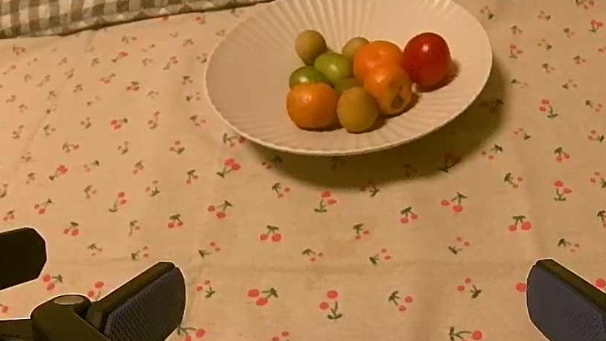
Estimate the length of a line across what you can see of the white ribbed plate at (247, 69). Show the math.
Physical size ≈ 20.9 cm
Opposite edges: (206, 82), (491, 54)
Size in pixels = √((491 - 206)² + (82 - 54)²) = 286 px
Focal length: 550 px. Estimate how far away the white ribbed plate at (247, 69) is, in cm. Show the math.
Distance from the camera = focal length · physical size / size in pixels = 550 · 20.9 / 286 = 40.2 cm
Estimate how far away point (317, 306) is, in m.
0.295
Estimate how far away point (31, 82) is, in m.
0.499
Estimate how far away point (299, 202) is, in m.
0.354
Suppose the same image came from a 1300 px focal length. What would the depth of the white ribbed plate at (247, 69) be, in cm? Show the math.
Distance from the camera = focal length · physical size / size in pixels = 1300 · 20.9 / 286 = 95.0 cm
